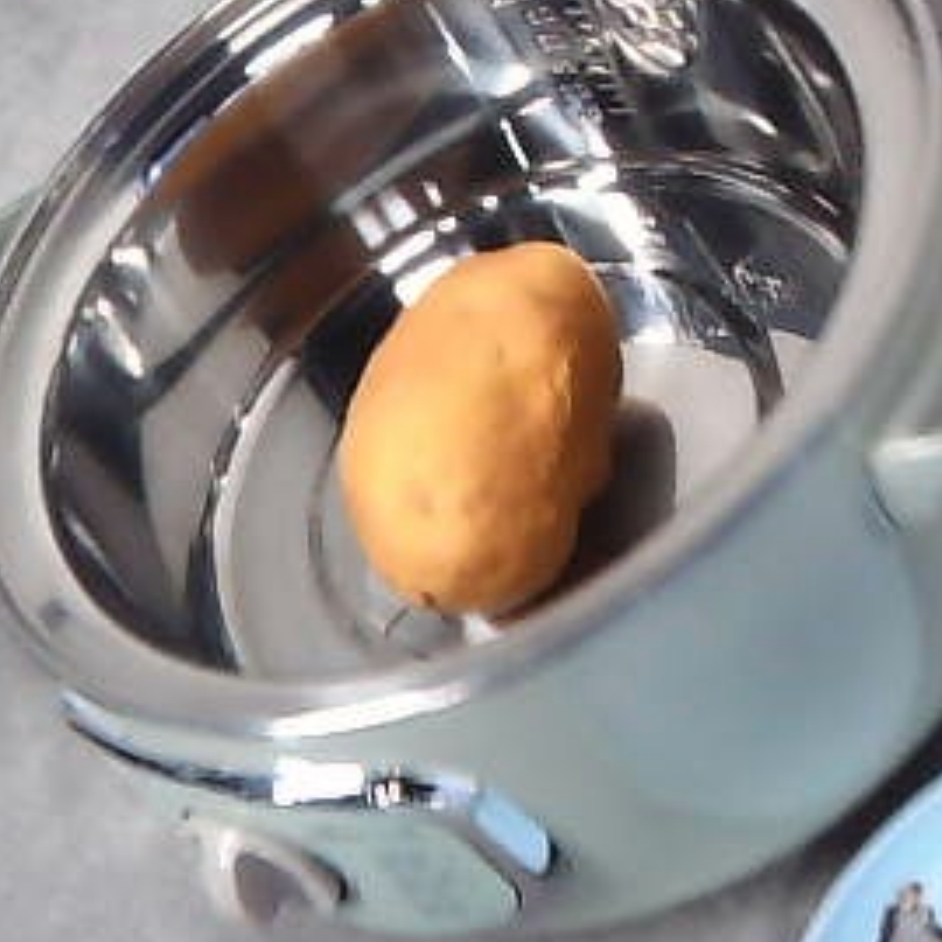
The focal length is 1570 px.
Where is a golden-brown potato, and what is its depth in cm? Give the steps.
Location: (485, 421)
Opposite edges: (408, 602), (562, 242)
Size in the image = √((562 - 408)² + (602 - 242)²) = 392 px
True size ≈ 9.4 cm
Distance from the camera = focal length · true size / size in the image = 1570 · 9.4 / 392 = 37.6 cm
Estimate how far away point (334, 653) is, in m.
0.419
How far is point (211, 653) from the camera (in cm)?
40.8
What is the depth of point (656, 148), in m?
0.400
